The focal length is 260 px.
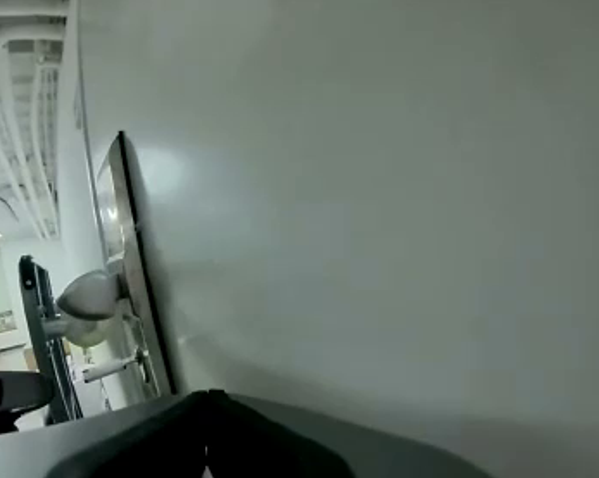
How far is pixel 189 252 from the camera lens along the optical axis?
13.1 cm

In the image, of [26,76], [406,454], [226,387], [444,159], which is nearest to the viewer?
[444,159]

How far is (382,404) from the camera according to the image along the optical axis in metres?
0.072

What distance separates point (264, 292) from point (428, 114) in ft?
0.249

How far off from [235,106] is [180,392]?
20.6 centimetres

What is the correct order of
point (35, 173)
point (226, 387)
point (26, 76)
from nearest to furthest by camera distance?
point (226, 387) → point (26, 76) → point (35, 173)

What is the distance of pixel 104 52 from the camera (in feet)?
0.625

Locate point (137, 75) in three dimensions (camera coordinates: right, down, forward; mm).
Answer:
(-105, -121, 145)

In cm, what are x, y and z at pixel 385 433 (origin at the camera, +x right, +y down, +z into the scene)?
(3.4, 6.6, 8.0)

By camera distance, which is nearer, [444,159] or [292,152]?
[444,159]

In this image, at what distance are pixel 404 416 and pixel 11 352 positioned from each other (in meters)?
6.145

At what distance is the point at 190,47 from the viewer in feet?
0.342

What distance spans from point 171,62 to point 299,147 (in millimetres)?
100

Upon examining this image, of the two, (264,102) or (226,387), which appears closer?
(264,102)

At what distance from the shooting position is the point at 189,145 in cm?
11.7

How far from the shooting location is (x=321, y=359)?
0.278 feet

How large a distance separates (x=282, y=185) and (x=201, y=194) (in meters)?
0.050

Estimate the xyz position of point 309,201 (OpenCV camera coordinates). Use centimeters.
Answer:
(0.3, -1.1, 8.1)

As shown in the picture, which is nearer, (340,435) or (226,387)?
(340,435)

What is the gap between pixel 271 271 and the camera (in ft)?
0.310

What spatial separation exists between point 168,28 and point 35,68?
1553mm

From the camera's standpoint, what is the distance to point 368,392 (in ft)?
0.245

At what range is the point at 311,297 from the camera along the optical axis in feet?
0.279
